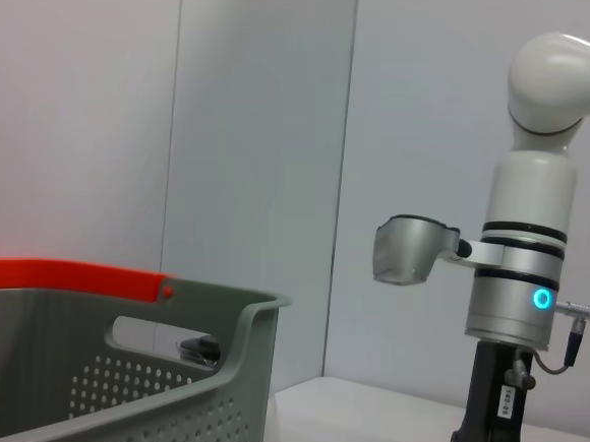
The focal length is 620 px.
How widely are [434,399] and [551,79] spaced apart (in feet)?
1.83

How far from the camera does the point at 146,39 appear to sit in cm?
61.2

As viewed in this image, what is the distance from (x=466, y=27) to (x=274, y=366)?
558mm

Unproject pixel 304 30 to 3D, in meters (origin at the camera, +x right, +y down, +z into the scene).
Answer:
(0.013, -0.261, 0.860)

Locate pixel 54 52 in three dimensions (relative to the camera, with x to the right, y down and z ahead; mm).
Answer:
(-203, -142, 524)

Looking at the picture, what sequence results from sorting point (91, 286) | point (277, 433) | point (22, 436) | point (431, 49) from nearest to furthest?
point (22, 436) < point (91, 286) < point (277, 433) < point (431, 49)

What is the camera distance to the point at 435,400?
909 mm

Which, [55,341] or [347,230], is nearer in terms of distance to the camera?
[55,341]

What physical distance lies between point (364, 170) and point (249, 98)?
0.902 feet

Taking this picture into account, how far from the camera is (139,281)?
1.594ft

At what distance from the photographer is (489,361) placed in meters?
0.52

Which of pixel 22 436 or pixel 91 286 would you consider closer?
pixel 22 436

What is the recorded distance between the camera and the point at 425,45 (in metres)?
0.94

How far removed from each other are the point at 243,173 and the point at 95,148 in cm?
23.1

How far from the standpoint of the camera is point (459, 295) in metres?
0.90

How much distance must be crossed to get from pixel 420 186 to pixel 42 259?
58.6cm

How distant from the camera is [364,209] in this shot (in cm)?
96.9

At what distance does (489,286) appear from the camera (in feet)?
1.69

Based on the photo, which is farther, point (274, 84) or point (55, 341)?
point (274, 84)

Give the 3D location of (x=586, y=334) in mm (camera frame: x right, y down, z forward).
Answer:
(382, 150, 830)

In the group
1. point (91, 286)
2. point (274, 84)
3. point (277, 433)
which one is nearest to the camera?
point (91, 286)

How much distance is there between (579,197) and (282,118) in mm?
408

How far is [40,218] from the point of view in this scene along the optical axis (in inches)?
20.59
